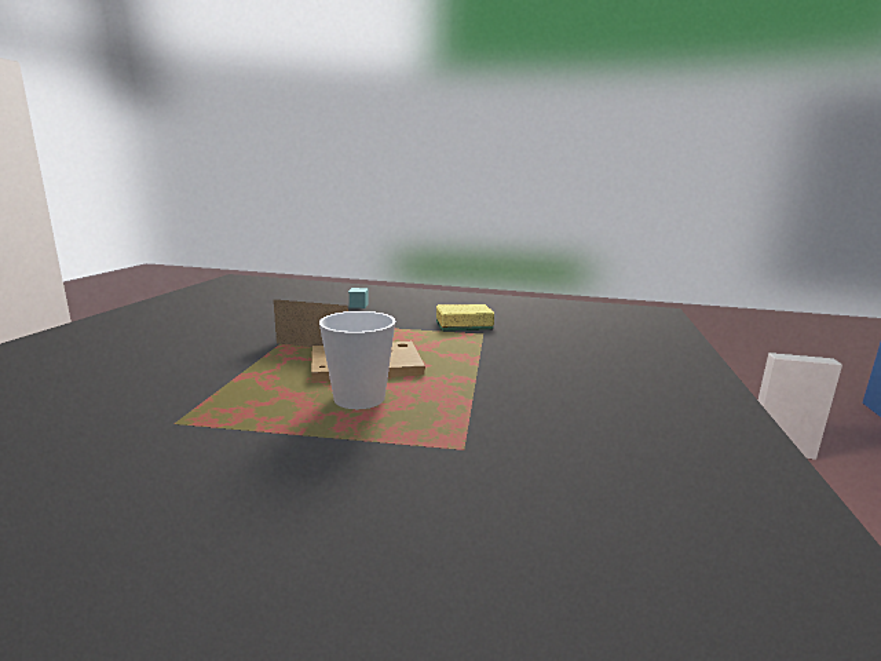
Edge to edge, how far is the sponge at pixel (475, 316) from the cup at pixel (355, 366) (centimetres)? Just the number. 24.4
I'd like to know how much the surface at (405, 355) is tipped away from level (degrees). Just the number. 0
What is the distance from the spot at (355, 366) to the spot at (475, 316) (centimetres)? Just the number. 34.1
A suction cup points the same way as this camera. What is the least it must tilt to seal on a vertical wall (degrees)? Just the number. 17
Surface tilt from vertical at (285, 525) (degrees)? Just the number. 90
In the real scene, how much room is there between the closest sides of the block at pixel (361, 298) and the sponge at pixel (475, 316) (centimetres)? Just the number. 15.4
